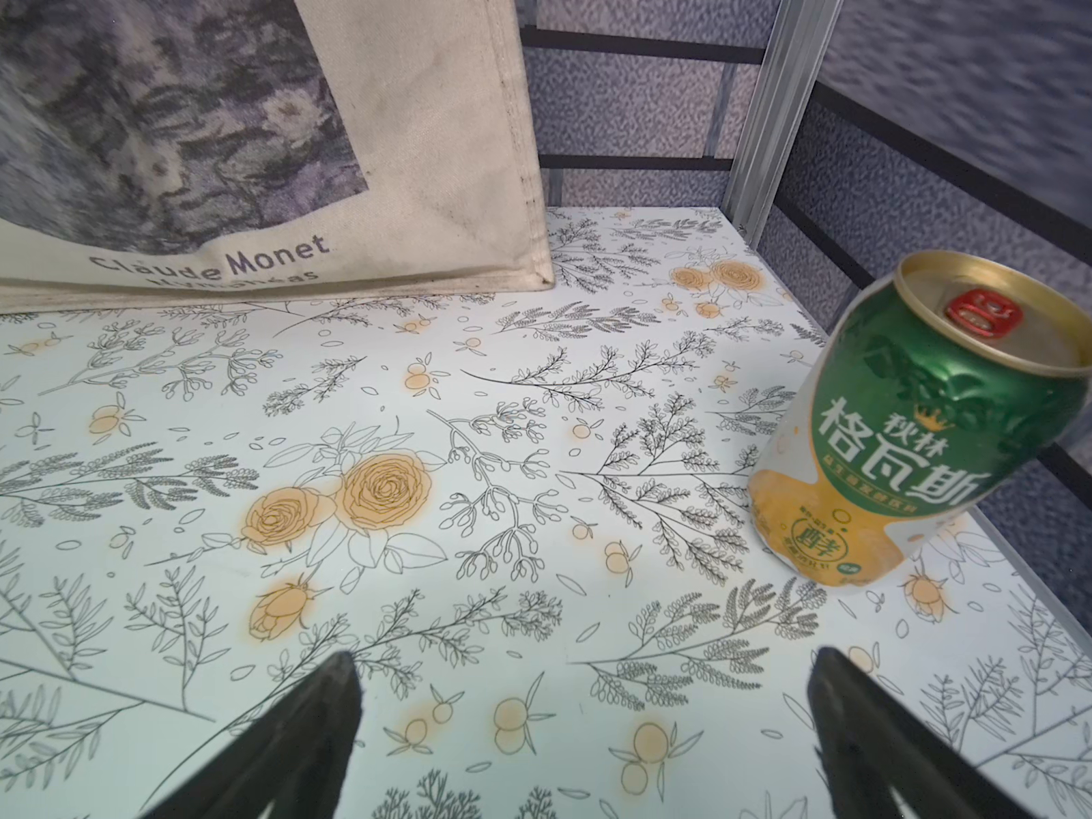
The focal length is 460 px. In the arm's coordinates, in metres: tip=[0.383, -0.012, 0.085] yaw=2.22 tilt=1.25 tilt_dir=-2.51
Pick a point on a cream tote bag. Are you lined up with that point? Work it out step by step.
Cream tote bag: pixel (164, 151)
Where the gripper would land, going straight down: (562, 757)
Error right in the picture ≈ -0.176 m
Error up in the picture ≈ 0.169 m
Picture right, in the arm's axes = (cos(yaw), sin(yaw)) = (cos(2.22), sin(2.22)) = (-0.605, 0.797)
Picture up, in the arm's axes = (-sin(yaw), cos(yaw)) = (-0.797, -0.605)
Move = error right × picture right + error up × picture up = -0.176 × (-0.605, 0.797) + 0.169 × (-0.797, -0.605) = (-0.028, -0.243) m
Goal = tip + move = (0.383, -0.012) + (-0.028, -0.243) = (0.355, -0.255) m
Distance to move = √((-0.028)² + (-0.243)²) = 0.245 m
Lined up (within 0.02 m)? 0.245 ≥ 0.02, so no
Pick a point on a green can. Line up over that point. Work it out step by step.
Green can: pixel (947, 382)
Where the gripper would land, going straight down: (562, 757)
Error right in the picture ≈ 0.094 m
Error up in the picture ≈ 0.061 m
Picture right, in the arm's axes = (cos(yaw), sin(yaw)) = (cos(2.22), sin(2.22)) = (-0.605, 0.797)
Picture up, in the arm's axes = (-sin(yaw), cos(yaw)) = (-0.797, -0.605)
Move = error right × picture right + error up × picture up = 0.094 × (-0.605, 0.797) + 0.061 × (-0.797, -0.605) = (-0.105, 0.038) m
Goal = tip + move = (0.383, -0.012) + (-0.105, 0.038) = (0.278, 0.026) m
Distance to move = √((-0.105)² + 0.038²) = 0.112 m
Lined up before moving (within 0.02 m)? 0.112 ≥ 0.02, so no
